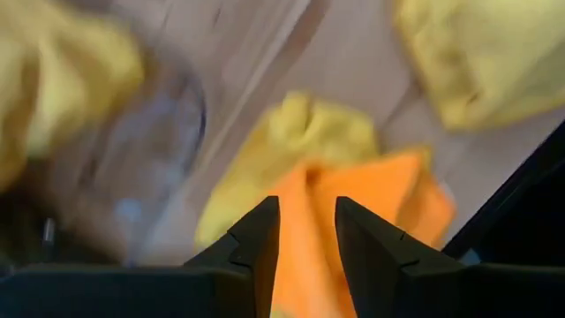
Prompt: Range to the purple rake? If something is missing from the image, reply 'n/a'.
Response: n/a

